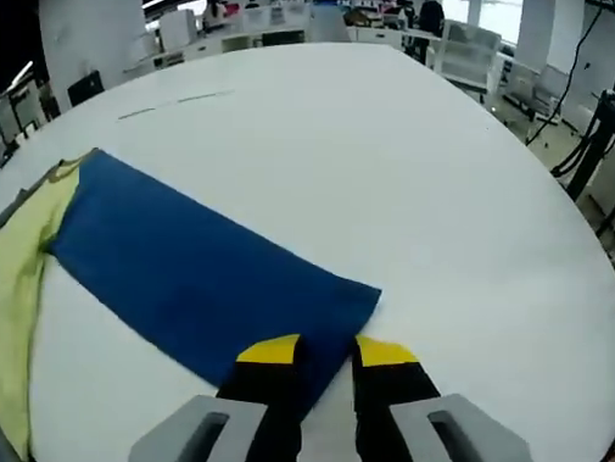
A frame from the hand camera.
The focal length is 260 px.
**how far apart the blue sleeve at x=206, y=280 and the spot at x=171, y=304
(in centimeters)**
The distance is about 2.7 cm.

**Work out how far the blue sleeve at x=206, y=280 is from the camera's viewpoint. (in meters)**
Close to 0.142 m.

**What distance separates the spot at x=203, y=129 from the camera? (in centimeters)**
It's 29.0 cm away.

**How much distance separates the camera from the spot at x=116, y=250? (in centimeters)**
Maybe 16.3 cm.

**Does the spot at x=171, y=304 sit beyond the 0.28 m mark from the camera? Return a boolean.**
false

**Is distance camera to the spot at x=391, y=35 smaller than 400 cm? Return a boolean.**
true

